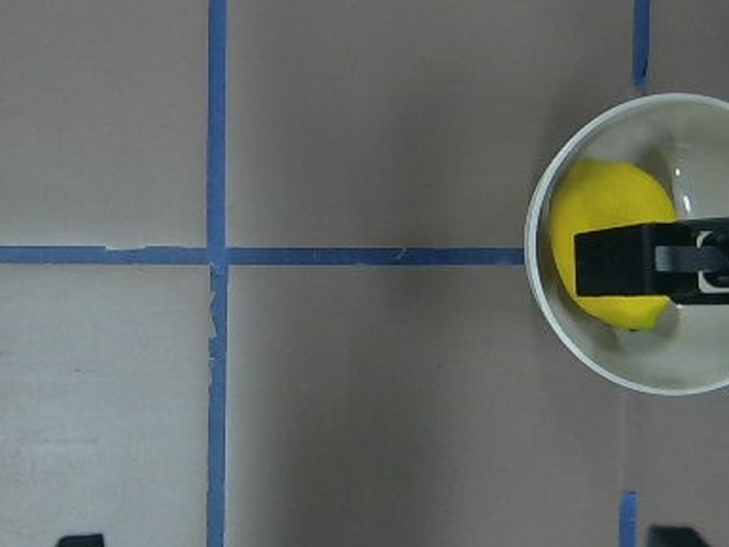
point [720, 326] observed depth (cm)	51
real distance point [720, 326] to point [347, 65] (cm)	26
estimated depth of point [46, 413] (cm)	50
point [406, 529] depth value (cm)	53
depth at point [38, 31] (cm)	47
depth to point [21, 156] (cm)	48
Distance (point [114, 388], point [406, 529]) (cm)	19
